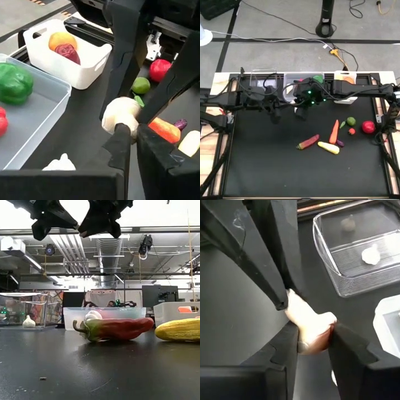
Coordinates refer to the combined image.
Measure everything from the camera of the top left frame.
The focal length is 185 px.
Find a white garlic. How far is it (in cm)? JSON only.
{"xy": [120, 114], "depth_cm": 11.9}
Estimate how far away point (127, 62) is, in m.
0.12
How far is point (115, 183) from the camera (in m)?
0.04
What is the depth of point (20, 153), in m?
0.28
